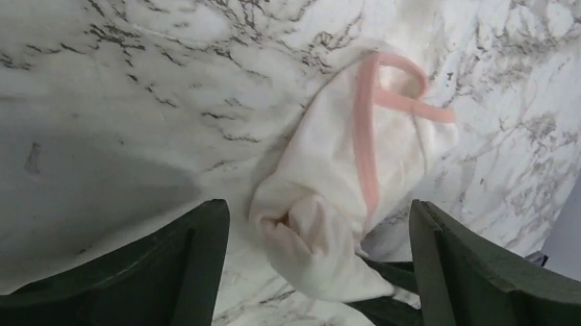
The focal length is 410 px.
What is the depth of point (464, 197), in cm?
35.9
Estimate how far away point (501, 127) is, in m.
0.349
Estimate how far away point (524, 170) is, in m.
0.459
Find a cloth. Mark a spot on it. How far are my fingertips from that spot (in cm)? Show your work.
Where the fingertips would meet: pixel (318, 210), depth: about 14.9 cm
Cloth: pixel (367, 140), depth: about 19.2 cm
Ahead = object depth - fingertip depth = 19.2 - 14.9 = 4.3 cm
Right of the fingertips: about 2.1 cm
Down from the fingertips: about -2.7 cm
Total distance = sqrt(ahead^2 + right^2 + down^2) = sqrt(4.3^2 + 2.1^2 + (-2.7)^2) = 5.5 cm
